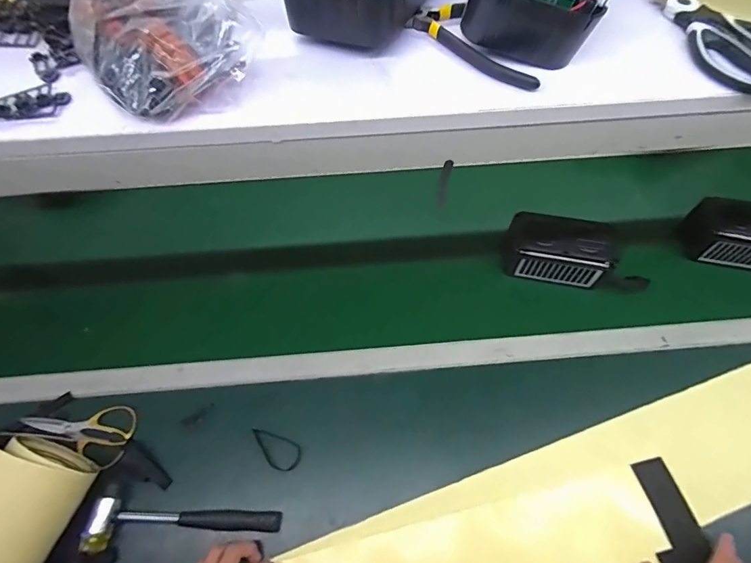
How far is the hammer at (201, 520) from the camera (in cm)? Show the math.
Opposite edges: (79, 537), (282, 513)
Real size across the view: about 28.1 cm
Size in the image = sqrt((282 - 79)^2 + (537 - 513)^2) = 204 px
Focal length: about 420 px
Distance from the camera = focal length * real size / size in the image = 420 * 28.1 / 204 = 57.9 cm
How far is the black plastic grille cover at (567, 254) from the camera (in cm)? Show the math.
Opposite edges: (504, 242), (616, 260)
Real size across the view: about 20.7 cm
Size in the image = sqrt((616 - 504)^2 + (260 - 242)^2) = 113 px
Distance from the camera = focal length * real size / size in the image = 420 * 20.7 / 113 = 76.9 cm
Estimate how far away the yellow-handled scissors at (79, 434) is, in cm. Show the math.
Opposite edges: (34, 437), (137, 424)
Real size across the view: about 16.4 cm
Size in the image = sqrt((137 - 34)^2 + (437 - 424)^2) = 104 px
Distance from the camera = focal length * real size / size in the image = 420 * 16.4 / 104 = 66.2 cm
